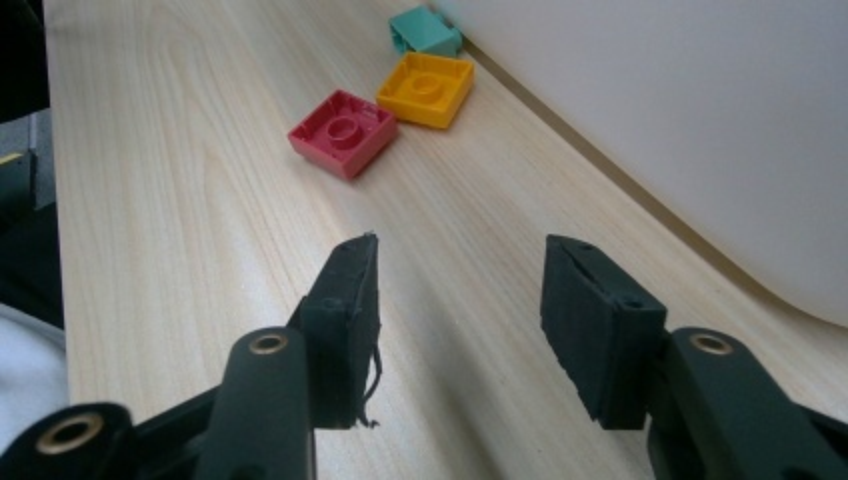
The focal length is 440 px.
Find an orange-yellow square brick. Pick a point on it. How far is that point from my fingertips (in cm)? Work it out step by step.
Where the fingertips would meet: at (457, 265), depth: about 11.2 cm
Orange-yellow square brick: at (423, 95), depth: about 18.1 cm
Forward = object depth - fingertip depth = 18.1 - 11.2 = 6.9 cm
Right of the fingertips: about -0.9 cm
Down from the fingertips: about -6.7 cm
Straight-line distance = sqrt(forward^2 + right^2 + down^2) = sqrt(6.9^2 + (-0.9)^2 + (-6.7)^2) = 9.7 cm
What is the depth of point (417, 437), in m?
0.121
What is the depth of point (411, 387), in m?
0.128
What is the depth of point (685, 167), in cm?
12.3
